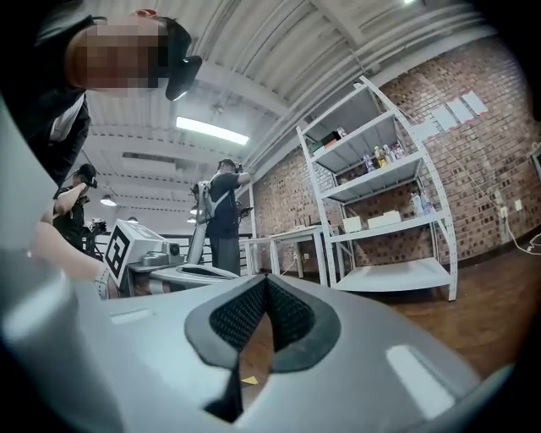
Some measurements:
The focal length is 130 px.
Give the pixel coordinates of a person. -> column 223, row 216
